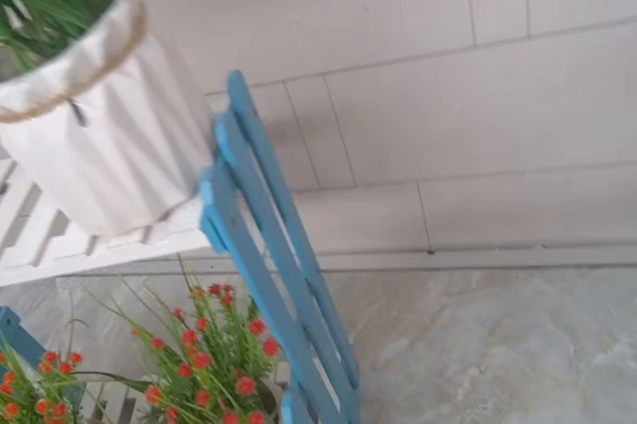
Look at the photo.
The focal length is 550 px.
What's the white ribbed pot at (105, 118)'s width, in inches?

3.3 inches.

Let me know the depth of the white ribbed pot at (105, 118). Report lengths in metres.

0.231 metres.

